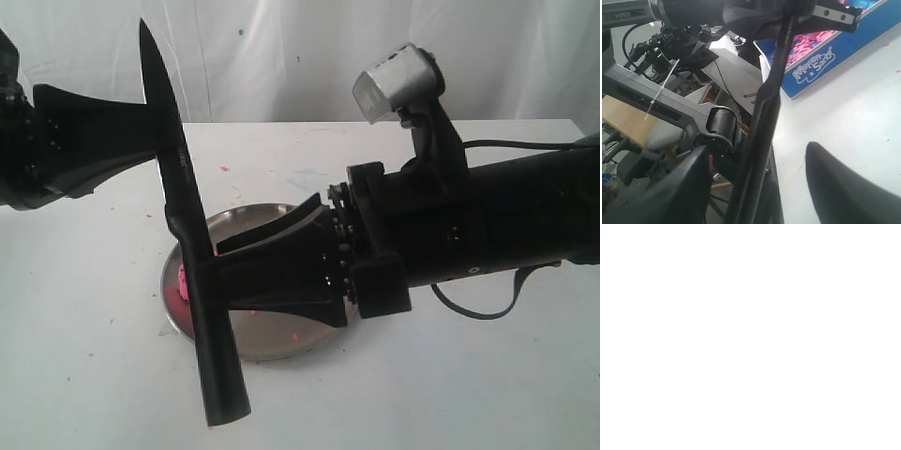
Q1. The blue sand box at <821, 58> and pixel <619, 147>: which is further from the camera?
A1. pixel <619, 147>

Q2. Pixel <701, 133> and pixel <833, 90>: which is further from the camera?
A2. pixel <833, 90>

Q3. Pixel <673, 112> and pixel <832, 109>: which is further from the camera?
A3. pixel <832, 109>

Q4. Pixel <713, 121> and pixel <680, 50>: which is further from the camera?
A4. pixel <680, 50>

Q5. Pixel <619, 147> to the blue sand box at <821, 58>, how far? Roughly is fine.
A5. Roughly 218 cm.

